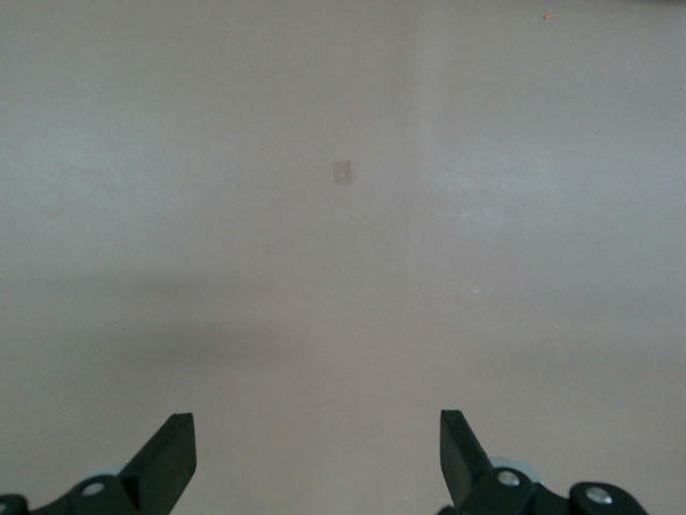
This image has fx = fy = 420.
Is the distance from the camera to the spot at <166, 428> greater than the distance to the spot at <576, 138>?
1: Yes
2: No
2
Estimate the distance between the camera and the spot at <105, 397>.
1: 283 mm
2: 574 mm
2
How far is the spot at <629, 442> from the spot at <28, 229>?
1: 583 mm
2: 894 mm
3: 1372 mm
2
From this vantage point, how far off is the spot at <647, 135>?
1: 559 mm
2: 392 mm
1
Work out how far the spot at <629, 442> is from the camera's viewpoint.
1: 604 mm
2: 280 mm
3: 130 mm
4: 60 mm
1
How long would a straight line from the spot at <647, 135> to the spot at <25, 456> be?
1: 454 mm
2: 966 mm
2
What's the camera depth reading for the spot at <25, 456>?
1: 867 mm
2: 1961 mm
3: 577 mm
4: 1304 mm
3
